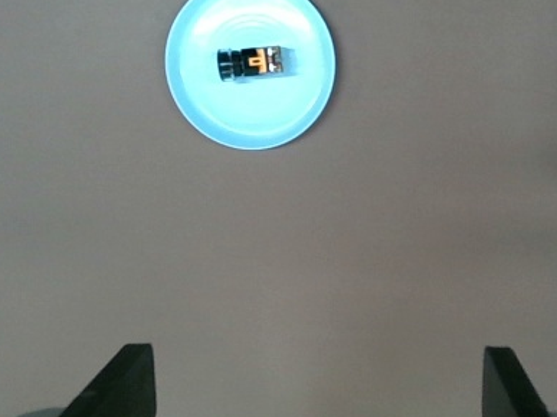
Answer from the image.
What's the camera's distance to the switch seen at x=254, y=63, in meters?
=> 0.575 m.
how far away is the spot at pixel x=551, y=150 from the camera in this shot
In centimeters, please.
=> 57.3 cm.
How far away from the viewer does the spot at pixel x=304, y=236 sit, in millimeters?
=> 654 mm.
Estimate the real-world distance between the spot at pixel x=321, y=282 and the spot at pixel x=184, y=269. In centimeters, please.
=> 16.5 cm.
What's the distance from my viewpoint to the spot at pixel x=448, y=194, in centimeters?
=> 60.9 cm.
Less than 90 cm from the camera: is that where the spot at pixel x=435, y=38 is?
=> Yep.
